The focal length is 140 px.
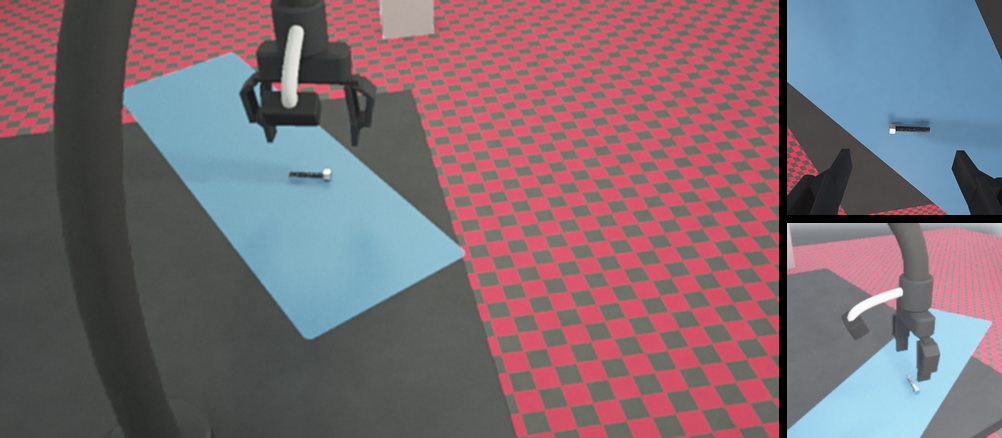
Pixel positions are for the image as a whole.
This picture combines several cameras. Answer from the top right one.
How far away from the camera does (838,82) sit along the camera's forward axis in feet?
0.54

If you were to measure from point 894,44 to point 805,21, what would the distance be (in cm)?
8.8

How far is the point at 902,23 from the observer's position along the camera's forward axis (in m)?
0.14

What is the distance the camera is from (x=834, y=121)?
0.19 meters

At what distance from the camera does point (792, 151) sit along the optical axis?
43.09 inches

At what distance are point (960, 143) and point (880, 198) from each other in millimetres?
178

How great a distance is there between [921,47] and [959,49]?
0.134ft

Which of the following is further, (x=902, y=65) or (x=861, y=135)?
(x=861, y=135)

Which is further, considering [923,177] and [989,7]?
[923,177]

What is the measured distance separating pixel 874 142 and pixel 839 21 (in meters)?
0.15

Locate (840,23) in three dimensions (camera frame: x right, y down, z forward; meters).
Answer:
(-0.053, -0.082, 0.139)

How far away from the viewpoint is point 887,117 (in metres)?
0.19

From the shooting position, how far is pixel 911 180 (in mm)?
247

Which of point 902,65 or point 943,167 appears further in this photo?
point 943,167

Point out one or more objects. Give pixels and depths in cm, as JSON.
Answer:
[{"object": "bolt", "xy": [908, 129], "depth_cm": 18.8}]

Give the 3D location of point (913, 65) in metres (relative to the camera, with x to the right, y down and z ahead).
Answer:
(0.021, -0.047, 0.160)

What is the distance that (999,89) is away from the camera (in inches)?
6.93

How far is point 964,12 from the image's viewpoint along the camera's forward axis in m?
0.14
